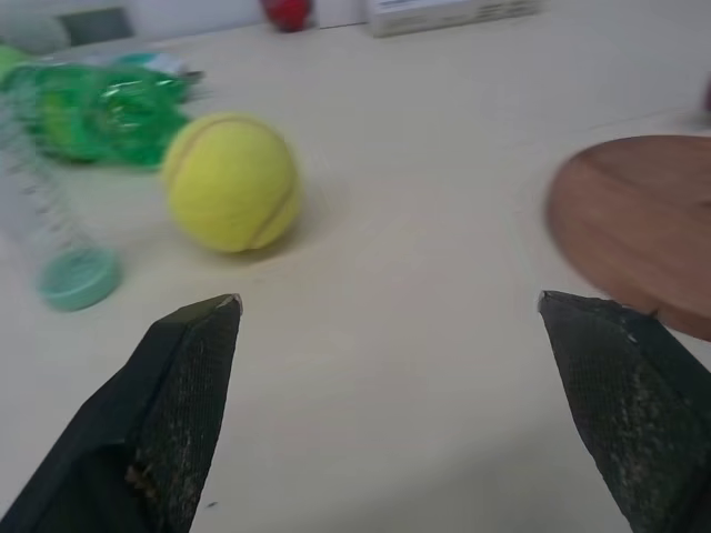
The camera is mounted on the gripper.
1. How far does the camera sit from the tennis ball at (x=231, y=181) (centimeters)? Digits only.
18.3
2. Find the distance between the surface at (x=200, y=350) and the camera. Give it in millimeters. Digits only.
77
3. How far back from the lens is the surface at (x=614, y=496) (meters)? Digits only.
0.074
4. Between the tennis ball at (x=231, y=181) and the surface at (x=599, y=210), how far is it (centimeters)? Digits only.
16.5
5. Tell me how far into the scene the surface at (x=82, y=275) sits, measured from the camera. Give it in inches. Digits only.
7.8
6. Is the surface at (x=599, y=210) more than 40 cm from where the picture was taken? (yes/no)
No
